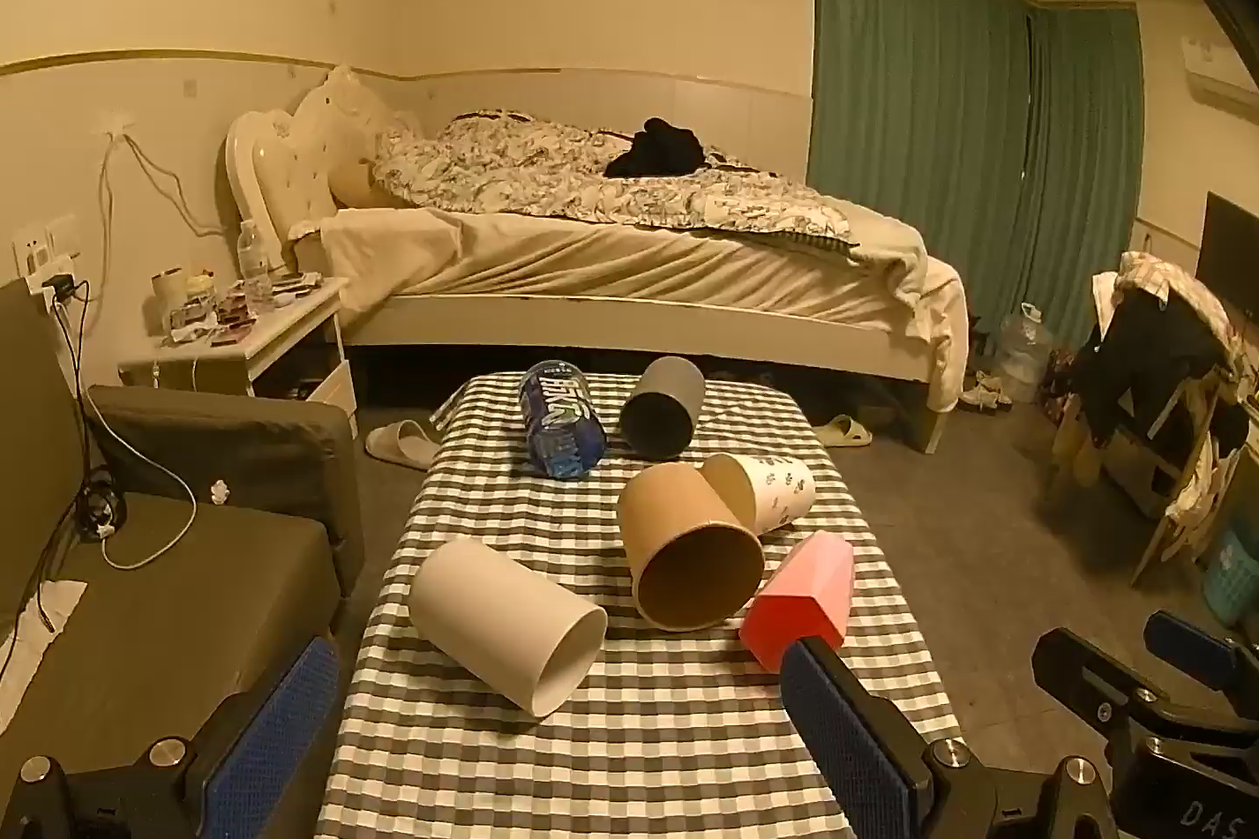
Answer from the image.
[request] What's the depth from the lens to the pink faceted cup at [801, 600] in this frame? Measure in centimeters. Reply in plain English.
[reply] The pink faceted cup at [801, 600] lies at roughly 28.7 cm from the camera.
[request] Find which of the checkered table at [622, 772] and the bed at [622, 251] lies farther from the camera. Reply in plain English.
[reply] In this photo, of the checkered table at [622, 772] and the bed at [622, 251], the more distant one is the bed.
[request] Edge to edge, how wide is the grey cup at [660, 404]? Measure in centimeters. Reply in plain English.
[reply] The width across the grey cup at [660, 404] works out to 6.7 cm.
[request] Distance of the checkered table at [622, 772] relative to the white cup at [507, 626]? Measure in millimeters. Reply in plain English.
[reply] The straight-line distance between the white cup at [507, 626] and the checkered table at [622, 772] is 105 mm.
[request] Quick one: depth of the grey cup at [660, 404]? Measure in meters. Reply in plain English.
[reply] In camera coordinates, the grey cup at [660, 404] has a depth of 0.489 m.
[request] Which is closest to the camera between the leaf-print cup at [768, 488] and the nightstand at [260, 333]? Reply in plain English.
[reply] Looking at the leaf-print cup at [768, 488] and the nightstand at [260, 333], the camera sits closer to the leaf-print cup.
